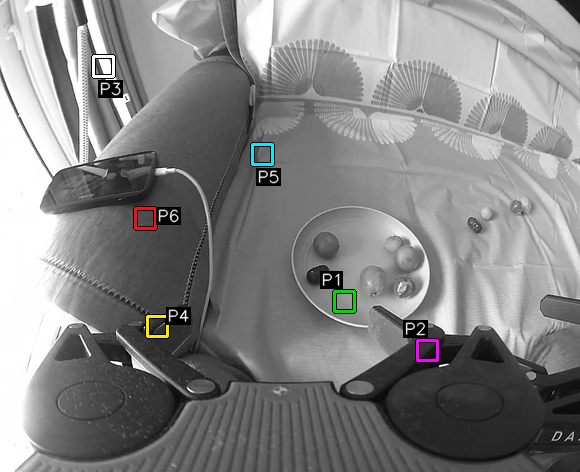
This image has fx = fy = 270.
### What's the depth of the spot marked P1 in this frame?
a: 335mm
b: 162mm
a

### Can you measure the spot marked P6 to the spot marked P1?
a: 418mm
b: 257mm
b

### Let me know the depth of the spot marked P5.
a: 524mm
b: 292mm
a

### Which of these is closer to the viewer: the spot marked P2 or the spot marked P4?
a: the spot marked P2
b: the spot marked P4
a

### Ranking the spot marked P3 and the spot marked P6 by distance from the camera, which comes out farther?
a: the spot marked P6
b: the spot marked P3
b

